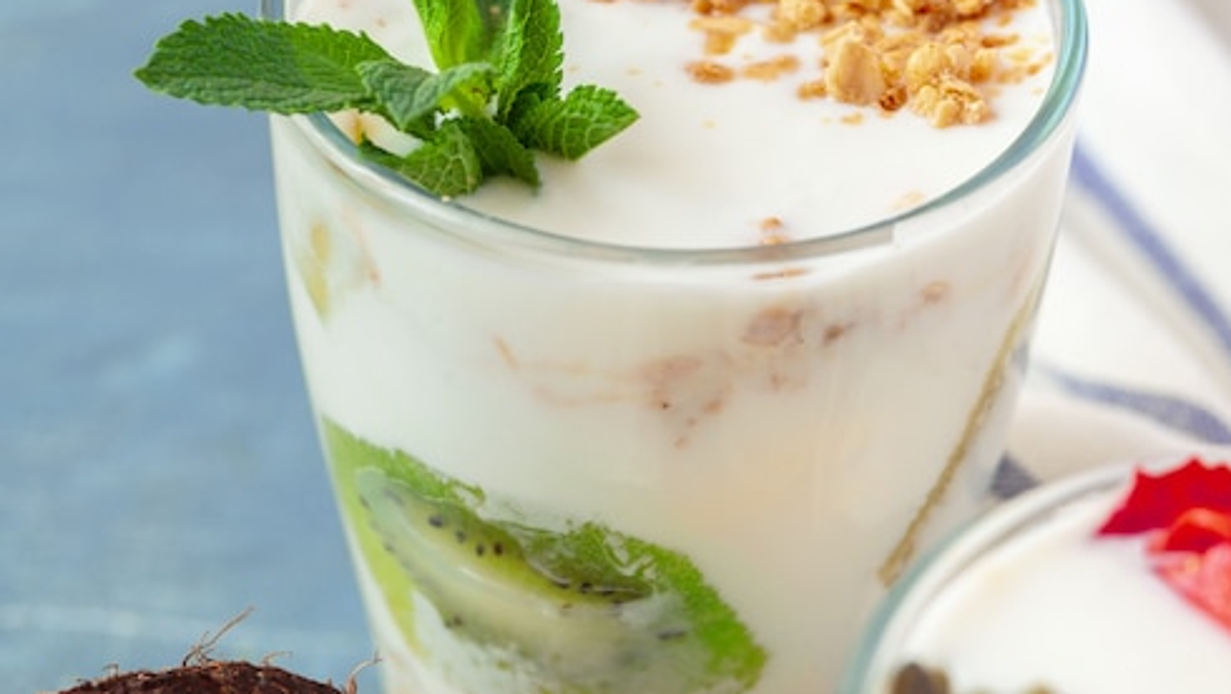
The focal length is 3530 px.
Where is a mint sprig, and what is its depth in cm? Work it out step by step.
Position in the image: (420, 101)
Opposite edges: (154, 51), (636, 116)
Size in the image = √((636 − 154)² + (116 − 51)²) = 486 px
Actual size ≈ 4.7 cm
Distance from the camera = focal length × actual size ÷ size in the image = 3530 × 4.7 ÷ 486 = 34.1 cm
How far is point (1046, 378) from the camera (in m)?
0.442
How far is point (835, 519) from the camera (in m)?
0.353
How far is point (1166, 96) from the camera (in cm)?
47.5
